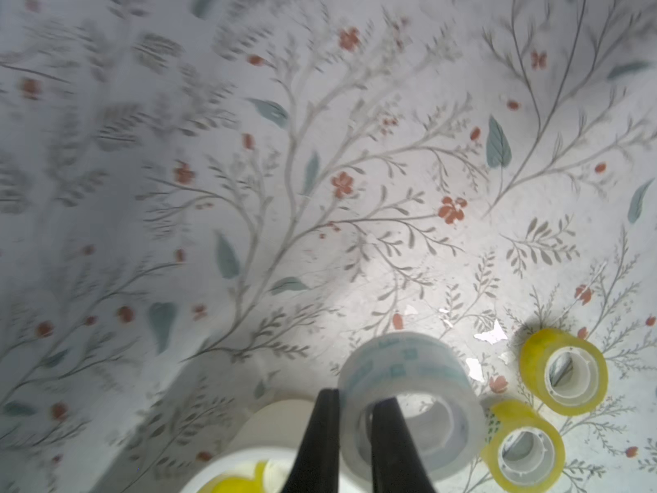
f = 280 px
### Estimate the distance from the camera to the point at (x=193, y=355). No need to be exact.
The camera is 20 cm from the point at (x=193, y=355).

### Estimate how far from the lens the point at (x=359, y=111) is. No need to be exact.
I'd say 18 cm.

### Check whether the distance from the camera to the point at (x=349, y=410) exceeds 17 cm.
No.

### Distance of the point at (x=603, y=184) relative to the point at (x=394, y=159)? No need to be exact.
I'd say 14 cm.

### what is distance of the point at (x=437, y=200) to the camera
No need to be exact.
About 18 cm from the camera.

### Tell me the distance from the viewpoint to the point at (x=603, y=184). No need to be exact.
I'd estimate 17 cm.

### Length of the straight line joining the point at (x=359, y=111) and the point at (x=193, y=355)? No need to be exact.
Around 19 cm.

